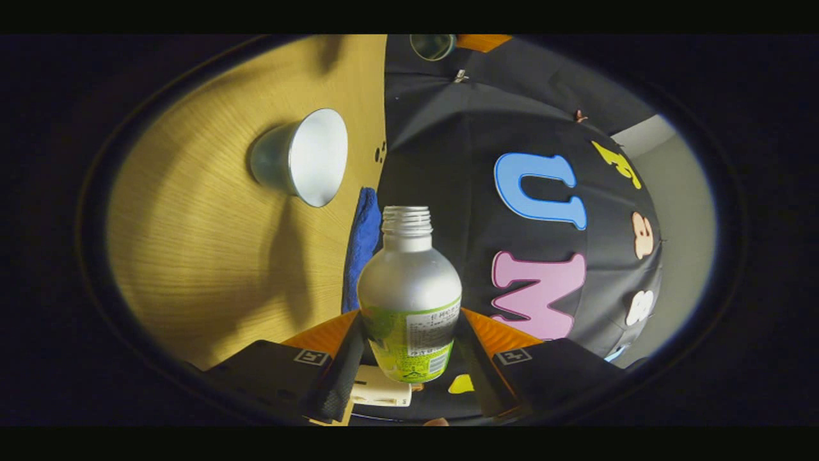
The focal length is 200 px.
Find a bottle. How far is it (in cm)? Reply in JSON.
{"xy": [407, 280], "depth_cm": 9.5}
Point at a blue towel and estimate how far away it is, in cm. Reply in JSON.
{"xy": [365, 229], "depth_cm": 43.5}
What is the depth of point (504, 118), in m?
0.41
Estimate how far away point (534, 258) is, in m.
0.49
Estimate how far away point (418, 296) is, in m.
0.09
